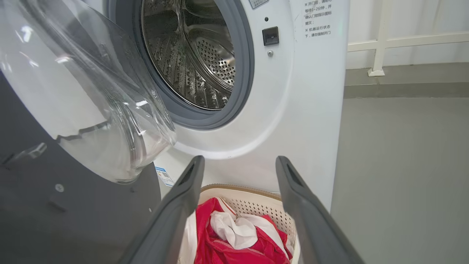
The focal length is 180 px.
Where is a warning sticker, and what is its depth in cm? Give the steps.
Pixel: (318, 11)
Edges: (302, 19), (331, 19)
Size in the image = 331 − 302 = 29 px
Physical size ≈ 3.3 cm
Distance from the camera = focal length × physical size ÷ size in the image = 180 × 3.3 ÷ 29 = 20.5 cm
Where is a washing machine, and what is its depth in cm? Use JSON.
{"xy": [215, 94], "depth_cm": 71.8}
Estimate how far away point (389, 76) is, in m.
0.885
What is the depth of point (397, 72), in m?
0.894
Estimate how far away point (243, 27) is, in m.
0.271
